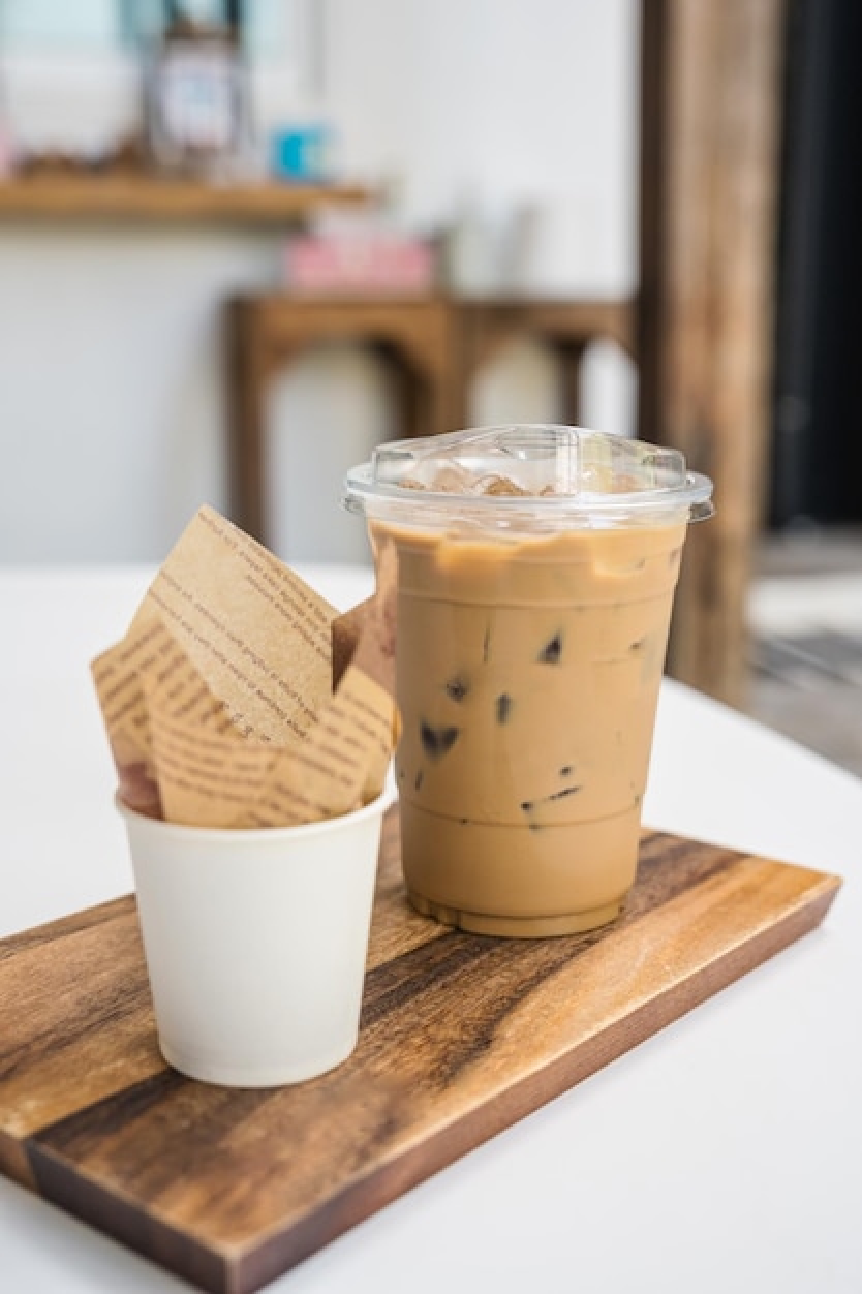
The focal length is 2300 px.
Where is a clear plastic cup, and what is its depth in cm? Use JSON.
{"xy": [526, 662], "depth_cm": 65.2}
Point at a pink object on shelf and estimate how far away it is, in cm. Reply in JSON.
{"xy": [360, 265], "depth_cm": 250.7}
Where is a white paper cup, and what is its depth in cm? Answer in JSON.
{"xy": [257, 941], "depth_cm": 56.5}
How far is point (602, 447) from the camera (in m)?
0.666
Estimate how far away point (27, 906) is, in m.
0.725
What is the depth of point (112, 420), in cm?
249.7
